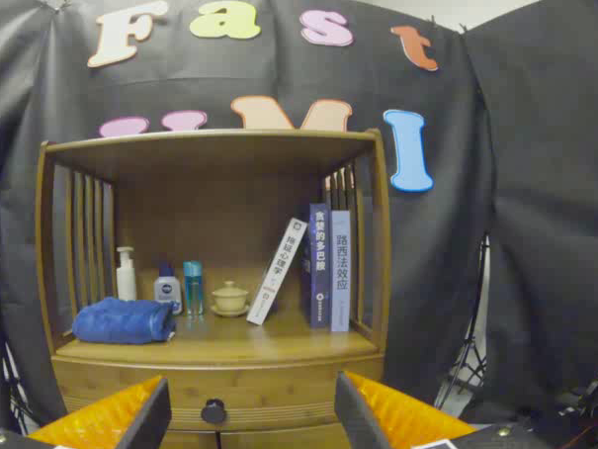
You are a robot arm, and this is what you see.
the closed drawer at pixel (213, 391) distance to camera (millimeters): 409
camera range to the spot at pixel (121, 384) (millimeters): 379
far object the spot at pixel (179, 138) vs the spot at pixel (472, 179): spot at pixel (472, 179)
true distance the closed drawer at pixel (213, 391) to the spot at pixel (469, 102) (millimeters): 1382
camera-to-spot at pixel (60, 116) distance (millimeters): 735
